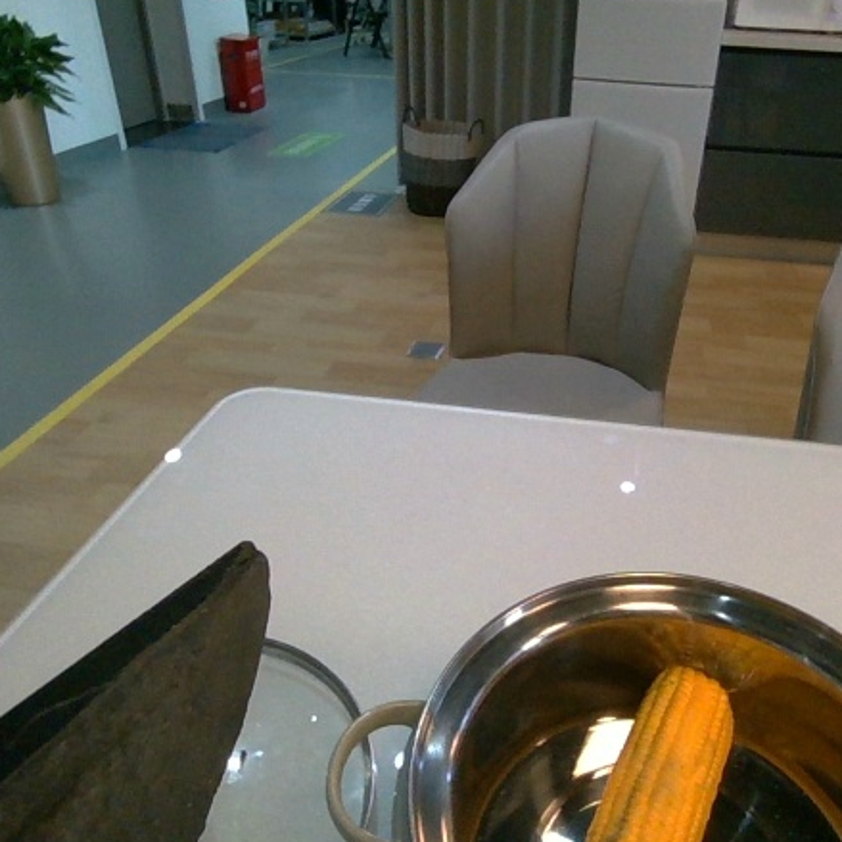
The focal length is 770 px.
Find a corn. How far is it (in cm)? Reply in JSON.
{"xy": [662, 783], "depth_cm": 33.9}
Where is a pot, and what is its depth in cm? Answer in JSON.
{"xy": [833, 779], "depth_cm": 37.7}
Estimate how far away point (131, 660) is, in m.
0.074
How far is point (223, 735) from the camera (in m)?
0.088
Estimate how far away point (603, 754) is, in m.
0.408
